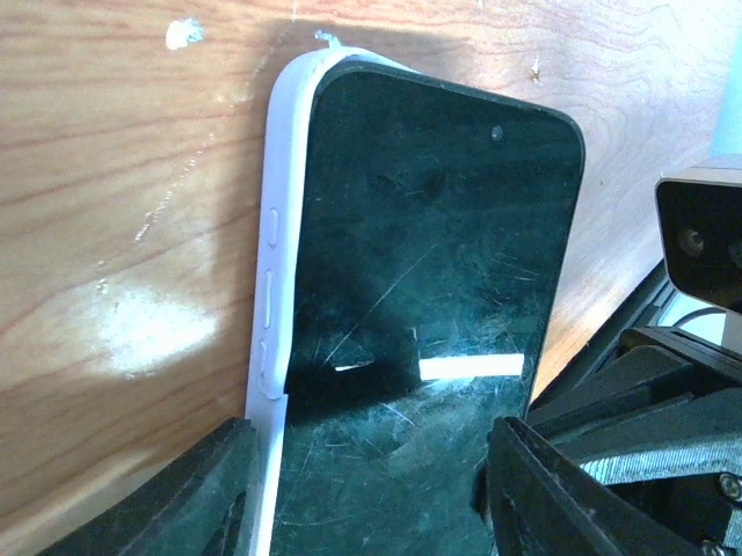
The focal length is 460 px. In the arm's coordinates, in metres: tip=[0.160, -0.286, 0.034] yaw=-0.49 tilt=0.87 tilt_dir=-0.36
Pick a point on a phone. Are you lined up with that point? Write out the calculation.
Phone: pixel (421, 191)
Spot straight below the gripper: (334, 423)
Gap right in the picture ≈ 0.025 m
Gap up in the picture ≈ 0.049 m
Picture right, in the arm's axes = (cos(yaw), sin(yaw)) = (cos(-0.49), sin(-0.49)) = (0.882, -0.471)
Picture up, in the arm's axes = (-sin(yaw), cos(yaw)) = (0.471, 0.882)
Move = gap right × picture right + gap up × picture up = 0.025 × (0.882, -0.471) + 0.049 × (0.471, 0.882) = (0.045, 0.031) m
Goal = tip + move = (0.160, -0.286) + (0.045, 0.031) = (0.205, -0.255) m
Distance to move = √(0.045² + 0.031²) = 0.055 m
Lined up (within 0.02 m)? 0.055 ≥ 0.02, so no
